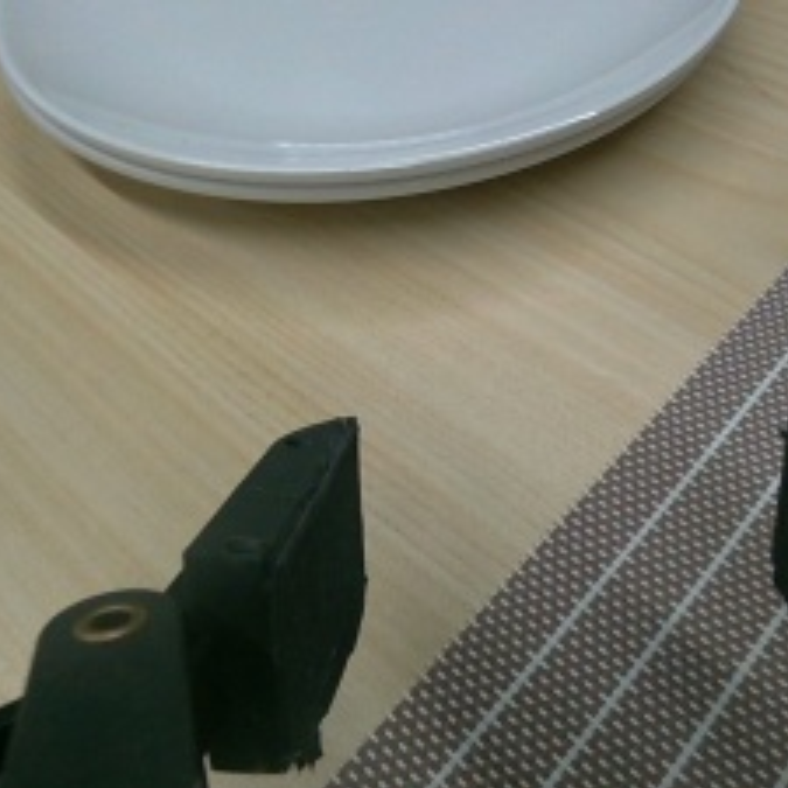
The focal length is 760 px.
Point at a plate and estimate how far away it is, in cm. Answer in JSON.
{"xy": [288, 99], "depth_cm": 20.2}
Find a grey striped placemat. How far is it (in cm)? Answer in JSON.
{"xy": [632, 709], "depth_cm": 11.6}
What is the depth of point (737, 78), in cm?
20.7
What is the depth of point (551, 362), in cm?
15.5
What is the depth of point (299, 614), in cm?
7.1
